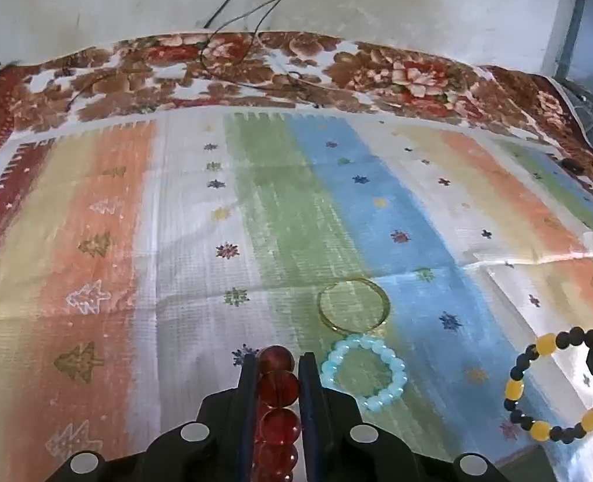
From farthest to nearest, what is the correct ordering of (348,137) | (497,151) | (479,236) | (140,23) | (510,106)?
(510,106) > (140,23) > (497,151) > (348,137) > (479,236)

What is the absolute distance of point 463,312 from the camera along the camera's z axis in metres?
0.32

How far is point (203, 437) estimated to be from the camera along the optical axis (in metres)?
0.07

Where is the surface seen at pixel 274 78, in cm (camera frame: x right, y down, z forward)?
(-4.8, -39.2, 79.6)

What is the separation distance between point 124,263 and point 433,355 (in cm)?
29.4

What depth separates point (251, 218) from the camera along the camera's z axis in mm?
387

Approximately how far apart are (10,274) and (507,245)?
23.31 inches

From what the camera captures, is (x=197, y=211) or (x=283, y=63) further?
(x=283, y=63)

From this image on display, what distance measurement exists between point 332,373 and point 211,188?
26.8 cm

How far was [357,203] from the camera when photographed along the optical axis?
43.5cm

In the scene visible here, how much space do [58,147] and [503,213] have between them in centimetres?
71.5

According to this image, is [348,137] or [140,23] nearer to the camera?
[348,137]

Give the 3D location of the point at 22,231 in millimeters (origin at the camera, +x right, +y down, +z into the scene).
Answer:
(-321, -21, 331)

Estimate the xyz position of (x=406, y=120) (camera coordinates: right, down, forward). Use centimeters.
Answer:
(23.6, -26.2, 71.5)

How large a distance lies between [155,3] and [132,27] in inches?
3.80

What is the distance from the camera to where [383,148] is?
57.8 cm

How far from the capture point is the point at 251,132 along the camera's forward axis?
0.56m

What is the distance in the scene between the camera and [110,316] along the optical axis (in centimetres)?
26.5

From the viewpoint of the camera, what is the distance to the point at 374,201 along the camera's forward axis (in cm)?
44.4

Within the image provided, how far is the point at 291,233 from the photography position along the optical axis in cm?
37.7

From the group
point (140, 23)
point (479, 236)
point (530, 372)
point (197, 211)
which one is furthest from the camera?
point (140, 23)

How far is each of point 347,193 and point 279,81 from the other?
48.3 centimetres

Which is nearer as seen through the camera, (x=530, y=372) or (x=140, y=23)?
(x=530, y=372)
